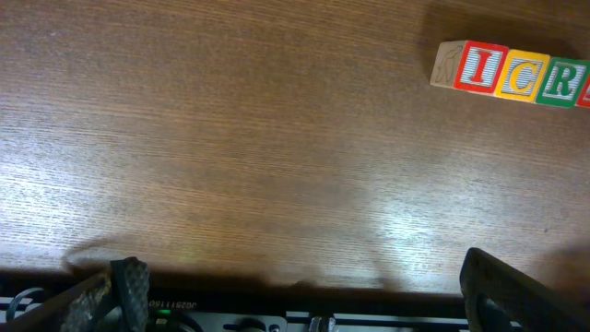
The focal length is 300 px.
Input: how much left or right till im lined up with the block located at 527,64
Output: Right 150 mm.
Input: Tell me the along-axis distance from the gripper's tips to the block located at 527,64.
Output: 129 mm.
Input: To point directly at the block located at 527,64, which way does the arm need to shift in the wrist camera view, upward or downward?
Output: Up.
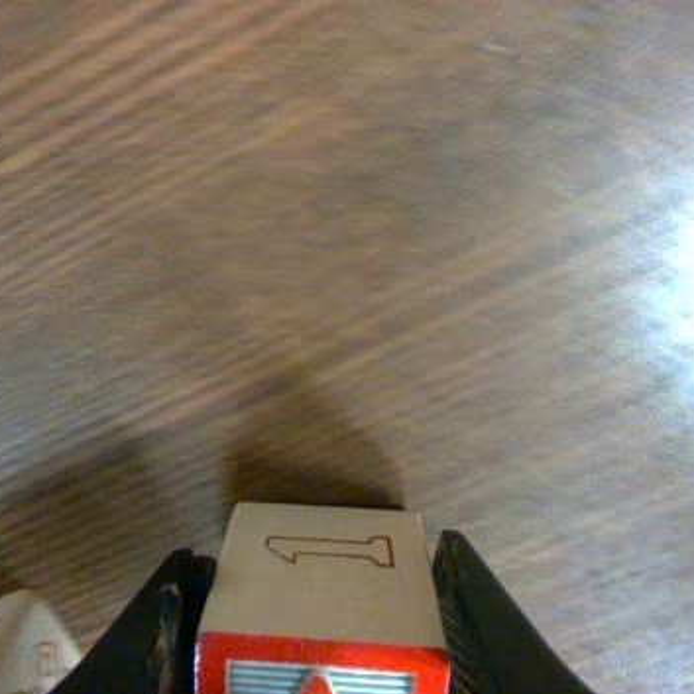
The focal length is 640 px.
Input: how much left or right till im lined up with the block located at 321,636
Output: Right 3 mm.
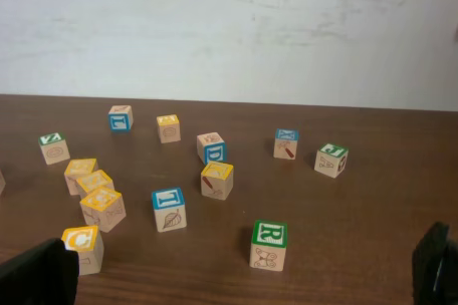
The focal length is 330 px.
Input: how much left or right till im lined up with the block located at 269,231
Output: Right 36 mm.
